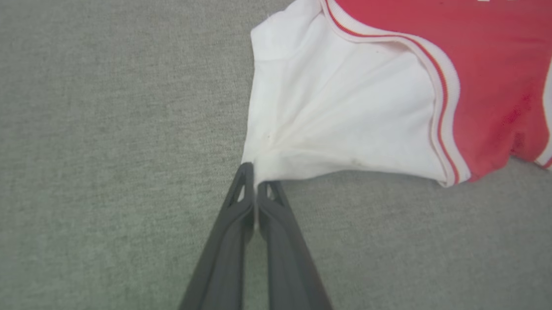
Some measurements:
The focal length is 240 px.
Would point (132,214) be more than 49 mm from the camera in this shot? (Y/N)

Y

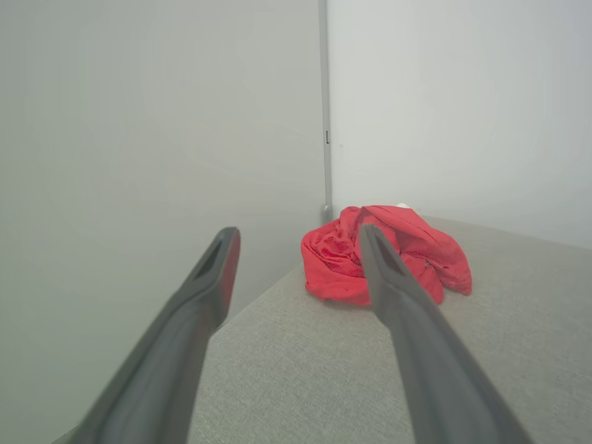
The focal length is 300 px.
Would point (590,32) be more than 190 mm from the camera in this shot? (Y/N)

Y

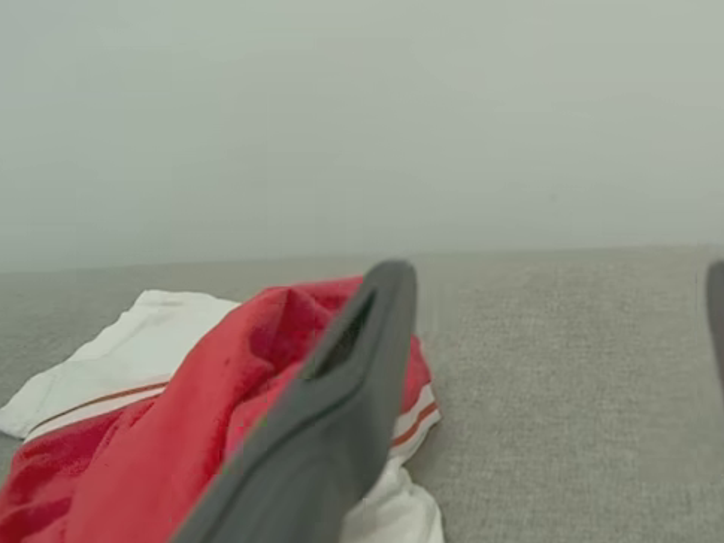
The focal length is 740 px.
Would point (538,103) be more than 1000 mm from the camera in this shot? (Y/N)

N

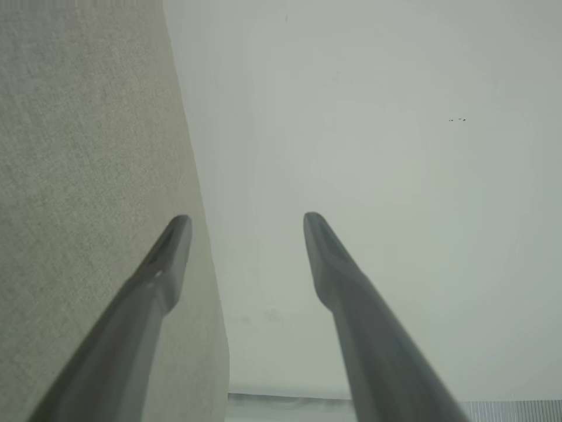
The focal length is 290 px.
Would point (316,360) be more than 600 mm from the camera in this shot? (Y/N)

Y

